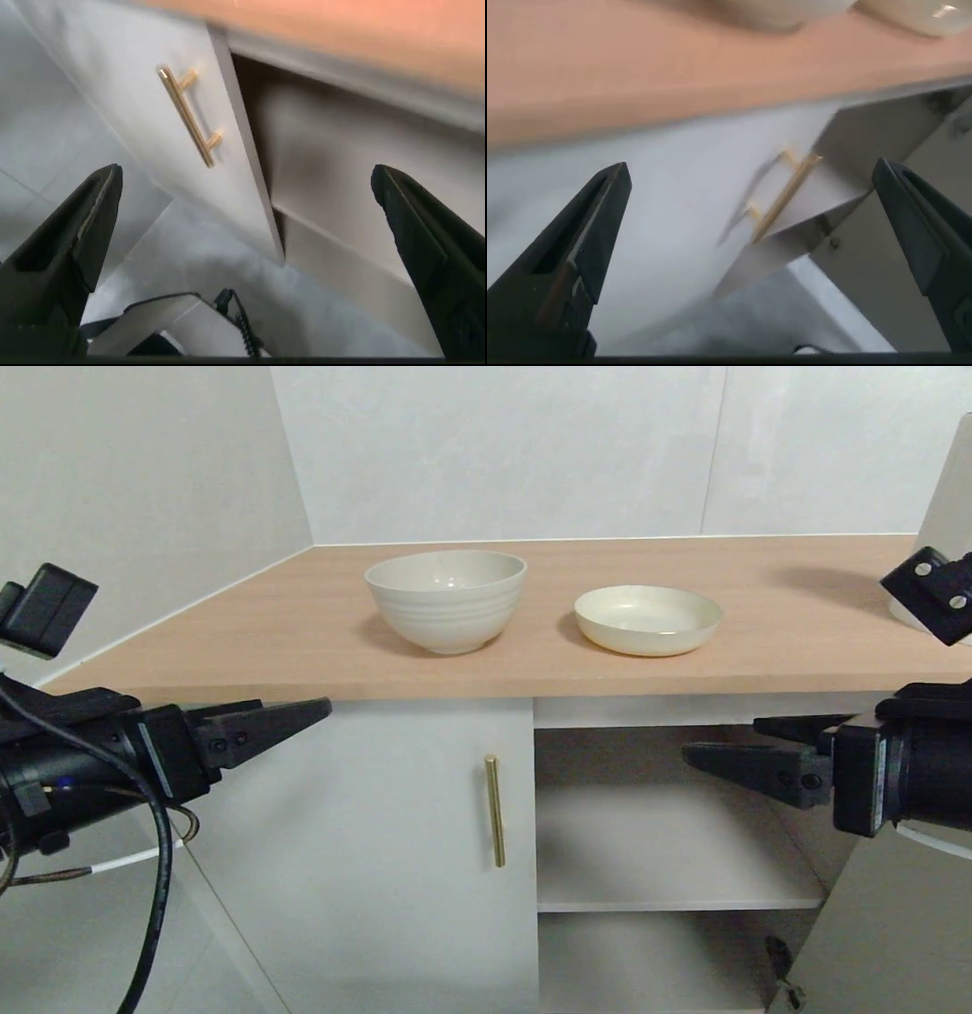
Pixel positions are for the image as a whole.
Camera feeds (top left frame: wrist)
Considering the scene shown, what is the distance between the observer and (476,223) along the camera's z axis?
0.444m

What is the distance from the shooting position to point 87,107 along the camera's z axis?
0.742 metres

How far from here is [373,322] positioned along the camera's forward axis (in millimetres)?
797

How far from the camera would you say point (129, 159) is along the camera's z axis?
880 millimetres
